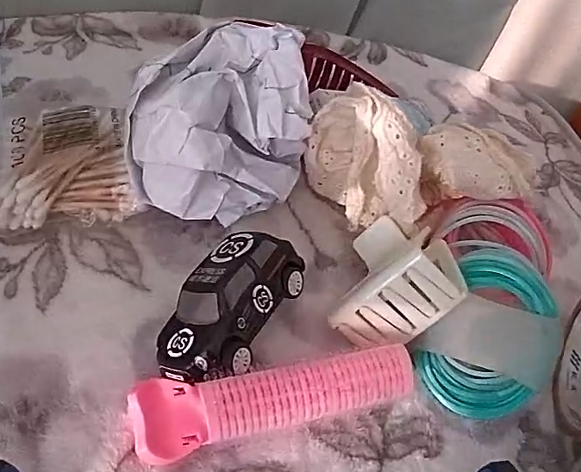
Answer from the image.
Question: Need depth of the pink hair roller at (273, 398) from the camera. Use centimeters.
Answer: 17.7 centimeters

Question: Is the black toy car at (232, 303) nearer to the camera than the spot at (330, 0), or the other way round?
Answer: the black toy car at (232, 303)

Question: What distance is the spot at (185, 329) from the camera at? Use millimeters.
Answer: 191 millimeters

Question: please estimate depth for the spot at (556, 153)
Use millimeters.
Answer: 390 millimeters

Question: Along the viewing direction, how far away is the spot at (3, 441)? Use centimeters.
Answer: 16.3 centimeters

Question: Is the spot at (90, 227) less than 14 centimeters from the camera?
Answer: nope

